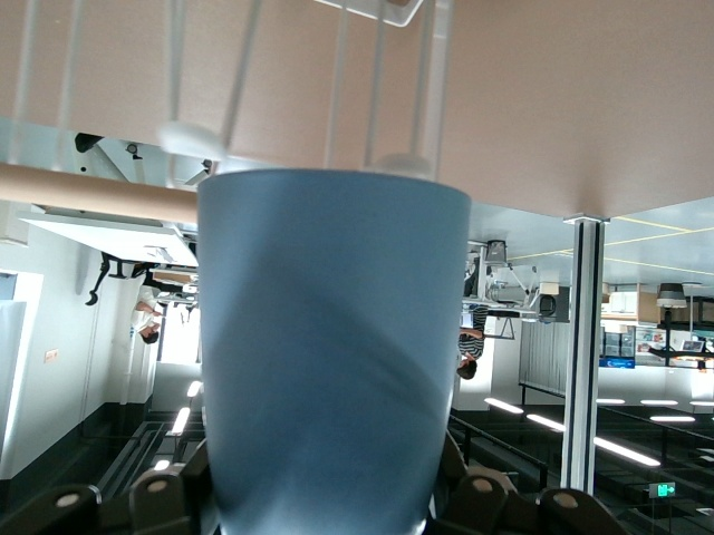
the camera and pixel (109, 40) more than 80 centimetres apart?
no
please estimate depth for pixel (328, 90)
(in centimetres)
39.3
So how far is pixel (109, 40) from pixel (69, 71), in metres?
0.086
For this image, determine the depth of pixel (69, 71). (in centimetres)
39.4
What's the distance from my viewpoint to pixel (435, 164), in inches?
21.6
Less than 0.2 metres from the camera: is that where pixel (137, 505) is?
yes
